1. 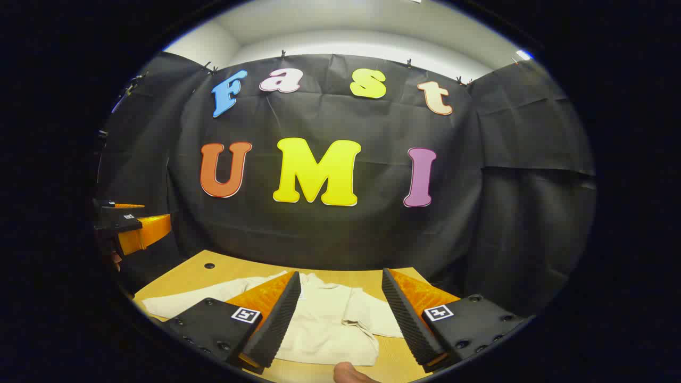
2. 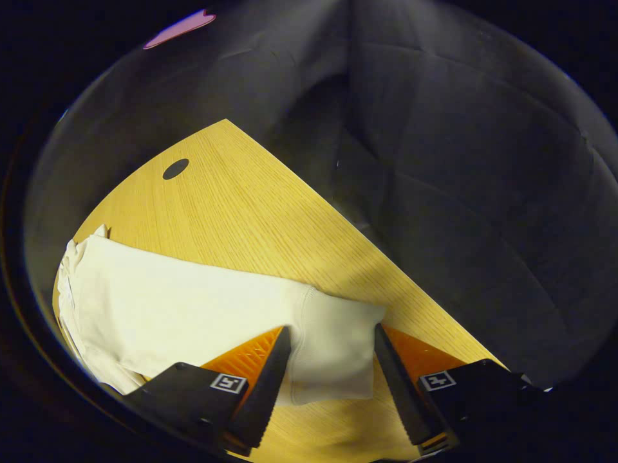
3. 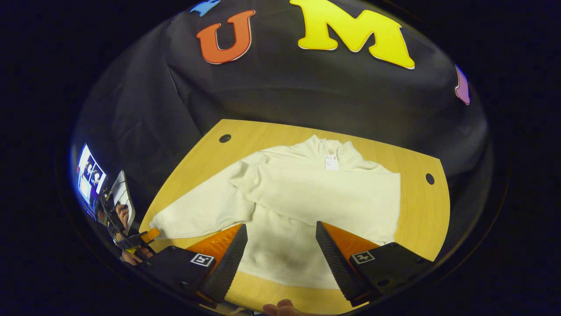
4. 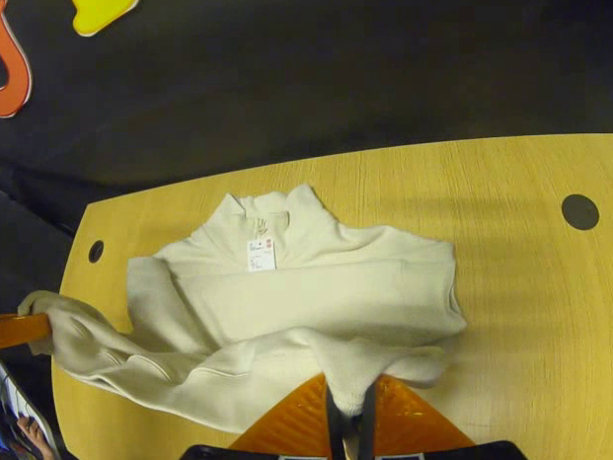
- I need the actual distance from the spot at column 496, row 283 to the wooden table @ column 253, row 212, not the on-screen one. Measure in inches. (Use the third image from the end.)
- 21.2 inches
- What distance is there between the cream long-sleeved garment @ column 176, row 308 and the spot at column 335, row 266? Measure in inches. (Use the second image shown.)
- 6.1 inches
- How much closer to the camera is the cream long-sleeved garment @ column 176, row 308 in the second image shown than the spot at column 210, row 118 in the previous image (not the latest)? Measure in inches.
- 21.8 inches
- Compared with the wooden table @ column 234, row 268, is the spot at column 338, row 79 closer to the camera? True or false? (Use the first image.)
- false
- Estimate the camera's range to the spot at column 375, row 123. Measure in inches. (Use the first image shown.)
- 28.8 inches
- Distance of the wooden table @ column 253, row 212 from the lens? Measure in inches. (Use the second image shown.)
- 8.4 inches
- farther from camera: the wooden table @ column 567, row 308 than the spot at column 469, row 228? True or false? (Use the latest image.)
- false
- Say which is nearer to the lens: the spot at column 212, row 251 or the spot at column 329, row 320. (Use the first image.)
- the spot at column 329, row 320
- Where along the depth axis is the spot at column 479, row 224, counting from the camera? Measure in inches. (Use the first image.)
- 28.9 inches
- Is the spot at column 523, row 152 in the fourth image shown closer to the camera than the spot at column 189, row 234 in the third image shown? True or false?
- false
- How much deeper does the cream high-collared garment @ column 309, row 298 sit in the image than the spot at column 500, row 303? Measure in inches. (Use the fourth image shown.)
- 2.9 inches
